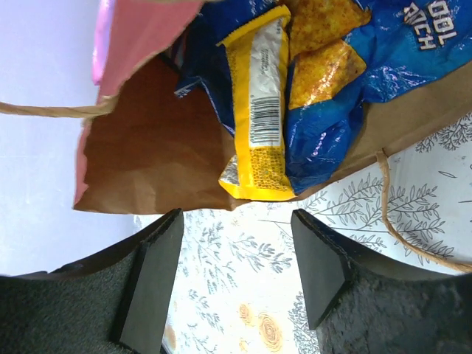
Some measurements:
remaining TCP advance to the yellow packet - 7.1 centimetres
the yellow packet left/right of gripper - right
